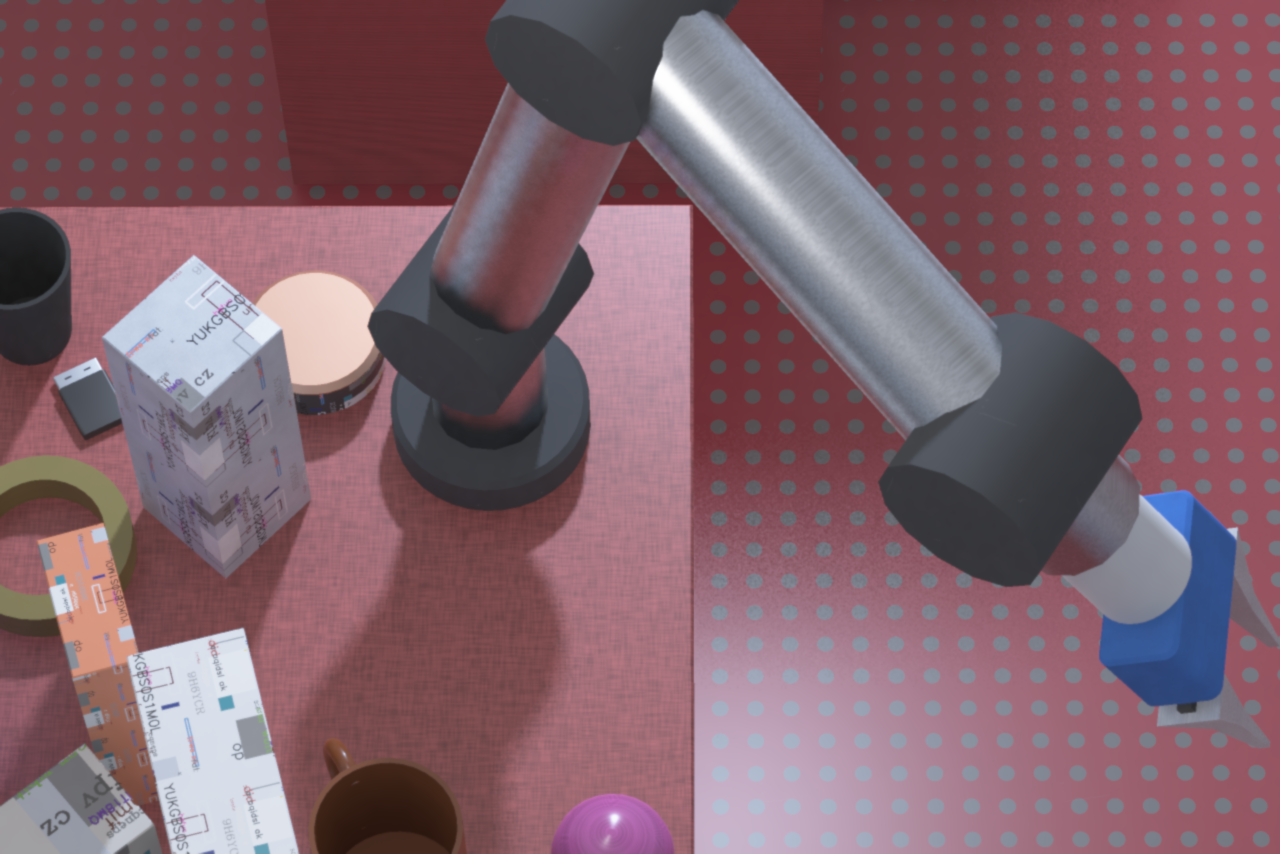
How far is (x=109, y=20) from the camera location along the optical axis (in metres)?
3.890

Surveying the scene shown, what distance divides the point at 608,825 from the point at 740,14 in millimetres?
1199

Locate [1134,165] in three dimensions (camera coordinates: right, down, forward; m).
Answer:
(0.417, -0.221, 3.808)

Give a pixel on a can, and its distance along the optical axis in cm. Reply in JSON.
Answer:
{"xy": [325, 338], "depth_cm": 269.8}

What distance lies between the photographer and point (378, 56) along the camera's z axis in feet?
11.906

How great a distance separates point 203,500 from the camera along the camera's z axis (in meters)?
2.581

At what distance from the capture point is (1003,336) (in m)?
2.173

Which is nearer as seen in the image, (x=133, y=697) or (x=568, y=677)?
(x=133, y=697)

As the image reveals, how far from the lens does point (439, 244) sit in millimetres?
2523

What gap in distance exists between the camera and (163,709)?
231.3cm

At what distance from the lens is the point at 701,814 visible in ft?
11.602

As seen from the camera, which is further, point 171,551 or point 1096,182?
point 1096,182

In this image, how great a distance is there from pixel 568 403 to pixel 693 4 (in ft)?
1.752

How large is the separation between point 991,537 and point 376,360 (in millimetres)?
639

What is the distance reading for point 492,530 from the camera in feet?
8.780

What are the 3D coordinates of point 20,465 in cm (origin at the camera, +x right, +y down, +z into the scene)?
(-36.7, 2.3, 267.3)

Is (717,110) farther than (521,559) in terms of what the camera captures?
No

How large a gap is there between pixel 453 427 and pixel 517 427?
38 millimetres
